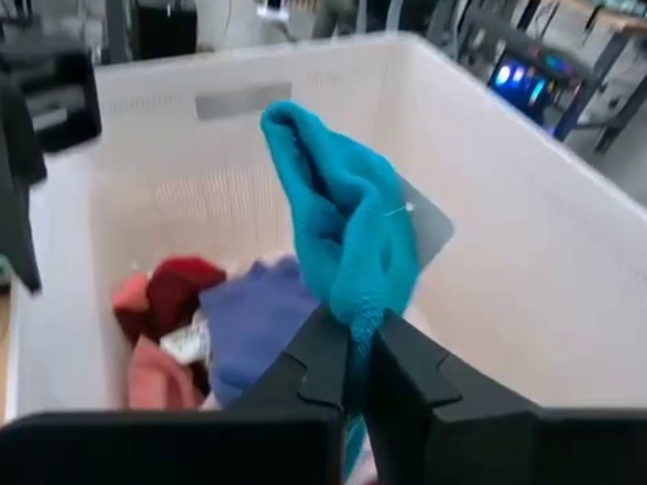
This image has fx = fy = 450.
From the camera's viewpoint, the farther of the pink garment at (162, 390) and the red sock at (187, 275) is the red sock.
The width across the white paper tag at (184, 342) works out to 2.4 cm.
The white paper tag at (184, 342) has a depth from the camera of 26.9 cm.
